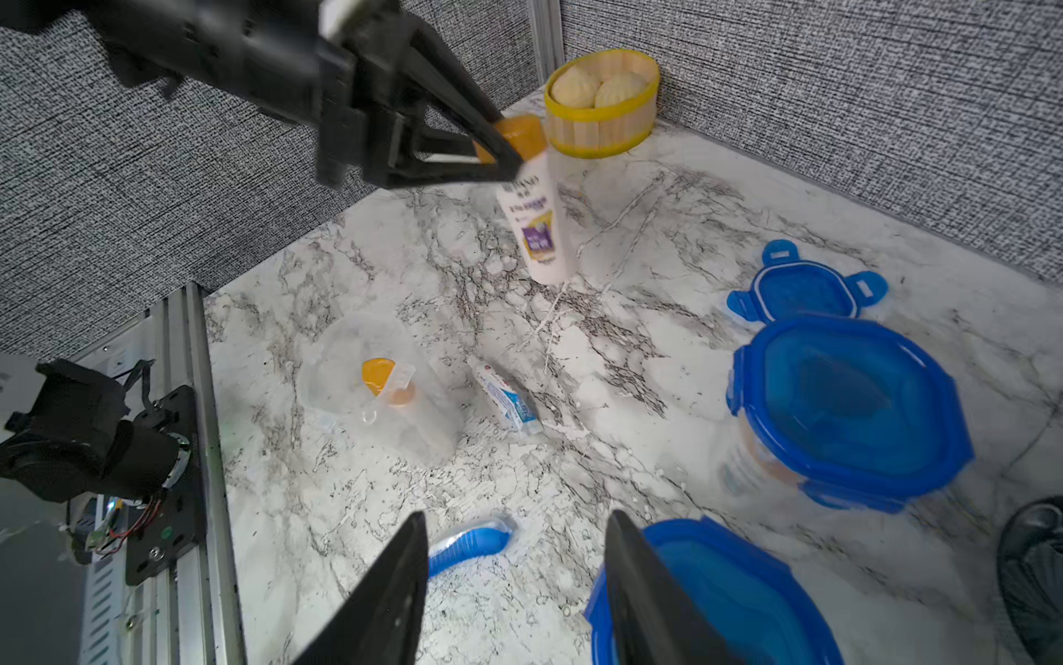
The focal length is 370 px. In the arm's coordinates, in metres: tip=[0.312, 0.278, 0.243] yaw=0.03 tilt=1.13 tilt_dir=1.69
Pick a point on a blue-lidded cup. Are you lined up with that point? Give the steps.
Blue-lidded cup: pixel (718, 593)
Spot straight below the gripper: (580, 599)
Offset right in the picture ≈ 0.064 m
Offset up in the picture ≈ -0.007 m
Picture right, in the arm's axes = (cos(yaw), sin(yaw)) = (cos(0.03), sin(0.03)) = (1.000, 0.030)
Picture up, in the arm's axes = (-sin(yaw), cos(yaw)) = (-0.030, 1.000)
Move = offset right × picture right + offset up × picture up = 0.064 × (1.000, 0.030) + (-0.007) × (-0.030, 1.000) = (0.064, -0.005) m
Goal = tip + move = (0.312, 0.278) + (0.064, -0.005) = (0.376, 0.273) m
Length of the move = √(0.064² + (-0.005)²) = 0.064 m
Lined up (within 0.02 m)? 0.064 ≥ 0.02, so no
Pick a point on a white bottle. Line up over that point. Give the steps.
White bottle: pixel (535, 225)
Spot straight below the gripper: (580, 599)
Offset right in the picture ≈ 0.000 m
Offset up in the picture ≈ 0.173 m
Picture right, in the arm's axes = (cos(yaw), sin(yaw)) = (cos(0.03), sin(0.03)) = (1.000, 0.030)
Picture up, in the arm's axes = (-sin(yaw), cos(yaw)) = (-0.030, 1.000)
Move = offset right × picture right + offset up × picture up = 0.000 × (1.000, 0.030) + 0.173 × (-0.030, 1.000) = (-0.005, 0.173) m
Goal = tip + move = (0.312, 0.278) + (-0.005, 0.173) = (0.307, 0.451) m
Length of the move = √((-0.005)² + 0.173²) = 0.173 m
Lined up before the move (within 0.02 m)? 0.173 ≥ 0.02, so no
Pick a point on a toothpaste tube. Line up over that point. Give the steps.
Toothpaste tube: pixel (505, 400)
Spot straight below the gripper: (580, 599)
Offset right in the picture ≈ -0.057 m
Offset up in the picture ≈ 0.147 m
Picture right, in the arm's axes = (cos(yaw), sin(yaw)) = (cos(0.03), sin(0.03)) = (1.000, 0.030)
Picture up, in the arm's axes = (-sin(yaw), cos(yaw)) = (-0.030, 1.000)
Move = offset right × picture right + offset up × picture up = -0.057 × (1.000, 0.030) + 0.147 × (-0.030, 1.000) = (-0.061, 0.145) m
Goal = tip + move = (0.312, 0.278) + (-0.061, 0.145) = (0.251, 0.423) m
Length of the move = √((-0.061)² + 0.145²) = 0.157 m
Lined up before the move (within 0.02 m)? 0.157 ≥ 0.02, so no
